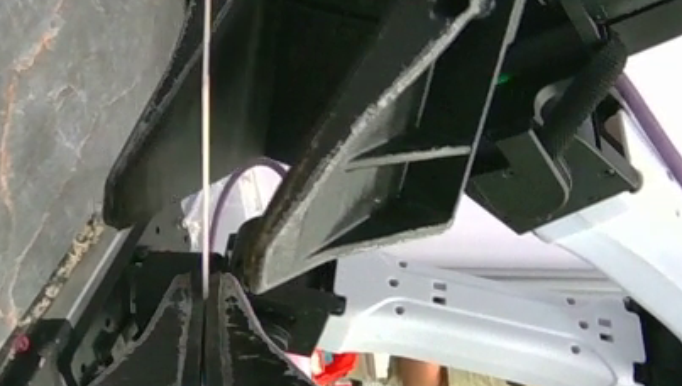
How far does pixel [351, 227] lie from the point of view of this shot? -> ~18.9 centimetres
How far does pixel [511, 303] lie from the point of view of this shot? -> ~48.1 centimetres
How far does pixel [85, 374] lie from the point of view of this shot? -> ~43.8 centimetres
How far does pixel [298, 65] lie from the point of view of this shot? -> ~22.7 centimetres
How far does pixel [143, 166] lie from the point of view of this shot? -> ~17.4 centimetres
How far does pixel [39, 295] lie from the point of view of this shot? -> ~40.7 centimetres
